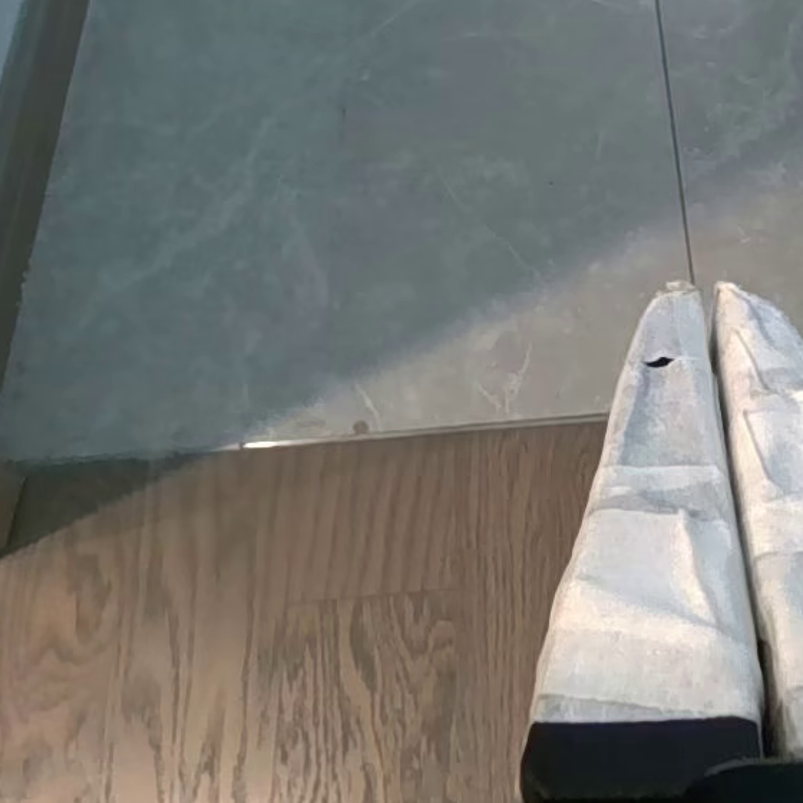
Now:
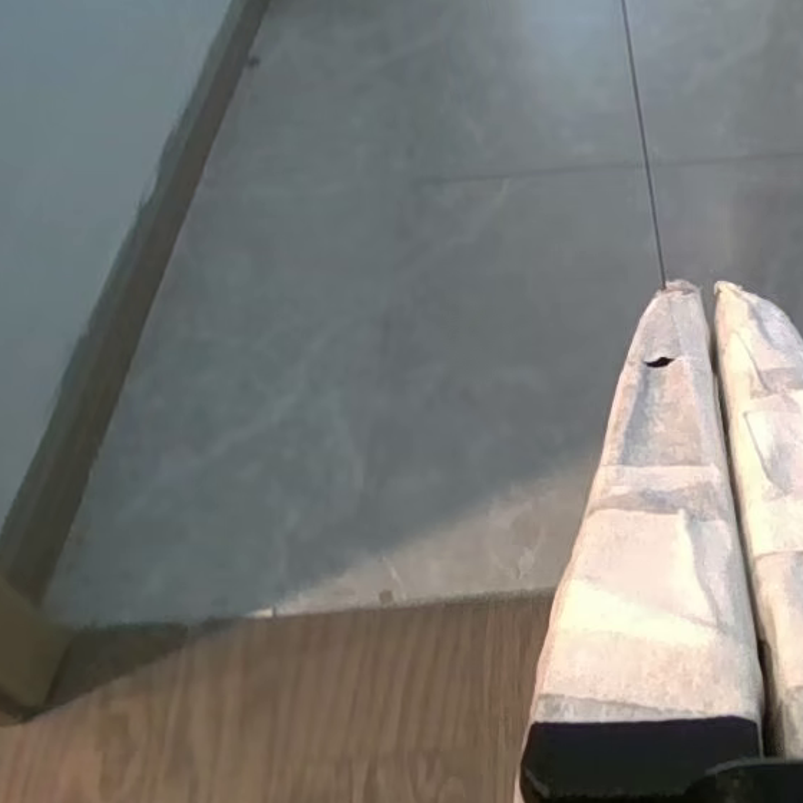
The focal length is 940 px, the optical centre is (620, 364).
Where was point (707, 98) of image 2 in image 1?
out of view
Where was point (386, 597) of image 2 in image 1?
[361, 428]
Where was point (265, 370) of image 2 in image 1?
[209, 164]
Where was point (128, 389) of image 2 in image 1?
[54, 187]
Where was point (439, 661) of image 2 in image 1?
[422, 498]
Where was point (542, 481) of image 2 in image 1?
[527, 295]
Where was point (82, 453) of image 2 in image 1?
[10, 267]
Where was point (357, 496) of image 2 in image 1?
[323, 314]
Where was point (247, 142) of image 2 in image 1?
out of view
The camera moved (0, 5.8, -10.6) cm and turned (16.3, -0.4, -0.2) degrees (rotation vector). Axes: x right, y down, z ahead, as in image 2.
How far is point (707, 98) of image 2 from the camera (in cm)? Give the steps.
Match in image 1: out of view, so can't triangulate
Depth ~ 133.2 cm
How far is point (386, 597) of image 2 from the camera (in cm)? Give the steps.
Match in image 1: (361, 428)
Lens distortion: small
Without the rotation = (361, 428) rotated by (-16.3, 0.4, 0.2) degrees = (351, 708)
Disparity in y = 708 - 597 = 111 px
Pixels from centre = 708 - 364 = 344 px
Depth = (focal length * move down - pixels from centre * move ahead) / disparity = (940 * 5.8 - 344 * (-10.6)) / 111 = (5452 - (-3646.4)) / 111 = 9098.4 / 111 = 82.0 cm
